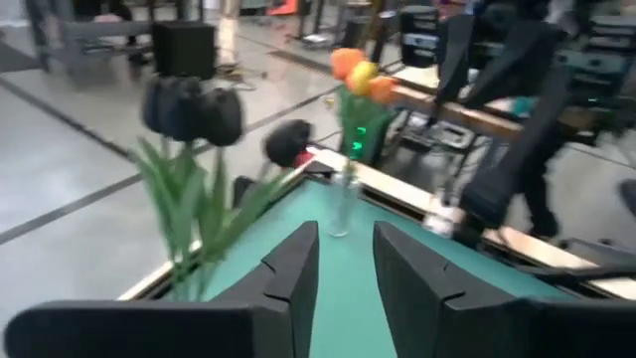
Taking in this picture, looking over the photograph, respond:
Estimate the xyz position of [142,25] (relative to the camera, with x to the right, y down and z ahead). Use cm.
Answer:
(-171.8, -151.3, 308.6)

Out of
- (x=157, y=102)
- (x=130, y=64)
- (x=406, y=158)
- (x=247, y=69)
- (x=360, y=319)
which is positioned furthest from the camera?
(x=247, y=69)

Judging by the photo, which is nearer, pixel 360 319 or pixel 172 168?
pixel 172 168

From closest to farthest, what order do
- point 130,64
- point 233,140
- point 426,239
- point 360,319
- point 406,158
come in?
point 233,140
point 360,319
point 426,239
point 406,158
point 130,64

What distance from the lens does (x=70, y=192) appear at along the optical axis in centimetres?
179.1

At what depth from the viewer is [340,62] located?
1.554 feet

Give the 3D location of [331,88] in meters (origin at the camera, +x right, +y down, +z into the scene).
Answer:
(0.150, -1.225, 4.214)

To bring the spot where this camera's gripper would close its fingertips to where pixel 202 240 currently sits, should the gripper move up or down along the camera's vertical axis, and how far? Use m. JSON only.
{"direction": "down", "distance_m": 0.031}

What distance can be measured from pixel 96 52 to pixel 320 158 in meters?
3.189

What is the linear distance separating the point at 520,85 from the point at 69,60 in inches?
140.46

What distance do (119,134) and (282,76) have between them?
2.369 metres

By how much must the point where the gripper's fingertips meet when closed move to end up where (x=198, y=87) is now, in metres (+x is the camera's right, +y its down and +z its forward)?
(-0.098, -0.087, 0.122)

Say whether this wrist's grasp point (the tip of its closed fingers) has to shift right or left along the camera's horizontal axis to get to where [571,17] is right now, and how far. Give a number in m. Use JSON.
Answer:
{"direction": "right", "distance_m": 0.182}

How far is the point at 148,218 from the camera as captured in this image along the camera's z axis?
1.739 meters

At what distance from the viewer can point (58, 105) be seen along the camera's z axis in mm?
2545

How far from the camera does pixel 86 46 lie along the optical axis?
2.881 meters

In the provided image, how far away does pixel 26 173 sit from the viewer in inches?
72.91

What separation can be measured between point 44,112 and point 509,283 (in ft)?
10.329

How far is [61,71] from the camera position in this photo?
10.096 feet

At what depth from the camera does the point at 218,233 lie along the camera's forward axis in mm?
274

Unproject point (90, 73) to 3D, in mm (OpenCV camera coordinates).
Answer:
(-2276, -1079, 3164)

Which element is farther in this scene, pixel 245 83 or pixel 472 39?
pixel 245 83

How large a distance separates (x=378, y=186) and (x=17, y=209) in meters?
1.885

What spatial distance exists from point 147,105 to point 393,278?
22.1 centimetres

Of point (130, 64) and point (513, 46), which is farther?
point (130, 64)

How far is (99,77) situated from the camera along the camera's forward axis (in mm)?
3152

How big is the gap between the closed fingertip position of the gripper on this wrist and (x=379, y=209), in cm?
60.0
